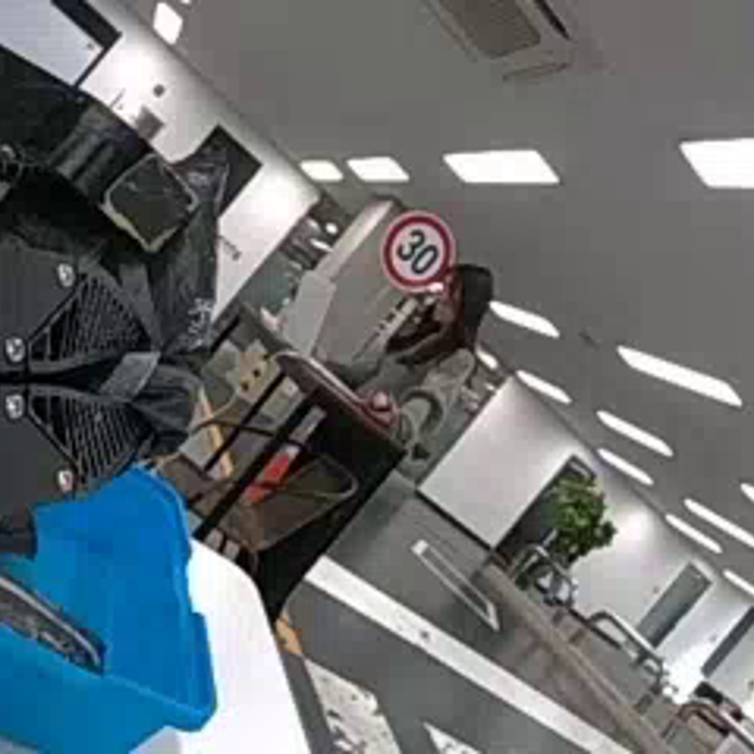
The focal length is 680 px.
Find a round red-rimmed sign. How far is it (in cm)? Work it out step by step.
Pixel: (416, 249)
Opposite edges: (417, 212), (417, 290)
Span in pixels = 290 - 212 = 78 px
Real span ≈ 43.8 cm
Depth = focal length × real span / span in pixels = 680 × 43.8 / 78 = 381.8 cm
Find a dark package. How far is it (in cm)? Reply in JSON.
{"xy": [29, 614], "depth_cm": 43.3}
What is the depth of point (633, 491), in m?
6.526
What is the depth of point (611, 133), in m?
3.212
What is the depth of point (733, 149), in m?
2.645
